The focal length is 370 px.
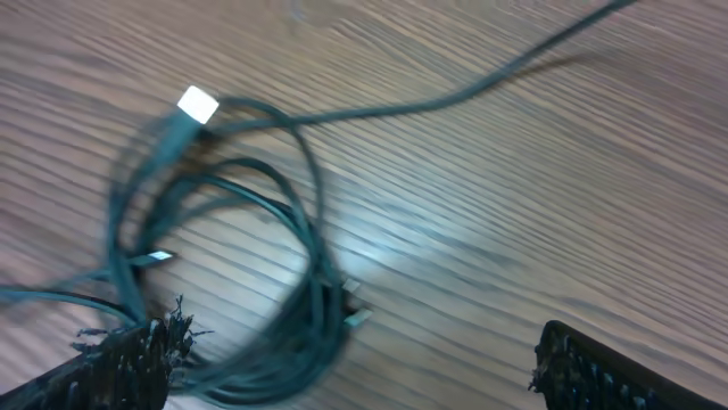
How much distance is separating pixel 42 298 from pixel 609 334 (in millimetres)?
296

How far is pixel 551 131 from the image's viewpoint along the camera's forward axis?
0.687 ft

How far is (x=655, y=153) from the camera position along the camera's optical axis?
0.205m

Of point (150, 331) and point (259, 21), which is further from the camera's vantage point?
point (259, 21)

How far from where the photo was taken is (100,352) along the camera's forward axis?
7.0 centimetres

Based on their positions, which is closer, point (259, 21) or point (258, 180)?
point (258, 180)

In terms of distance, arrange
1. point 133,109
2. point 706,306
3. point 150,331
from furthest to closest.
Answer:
1. point 133,109
2. point 706,306
3. point 150,331

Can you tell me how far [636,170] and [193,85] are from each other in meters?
0.259

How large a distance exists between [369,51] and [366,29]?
0.016 metres

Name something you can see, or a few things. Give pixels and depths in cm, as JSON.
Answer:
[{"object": "white plug", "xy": [196, 105], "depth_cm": 21.8}]

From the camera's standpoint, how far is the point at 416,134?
21.1 centimetres

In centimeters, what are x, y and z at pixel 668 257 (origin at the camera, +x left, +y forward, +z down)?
(-16.2, 19.2, 2.9)

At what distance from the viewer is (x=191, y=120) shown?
0.707 ft

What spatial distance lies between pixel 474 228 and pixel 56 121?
0.827 ft

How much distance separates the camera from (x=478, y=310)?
18.9 cm

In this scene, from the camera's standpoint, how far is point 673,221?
0.196 metres

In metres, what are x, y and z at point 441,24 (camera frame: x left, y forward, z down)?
(-0.050, 0.227, -0.110)

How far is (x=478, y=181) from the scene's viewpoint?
0.669 feet
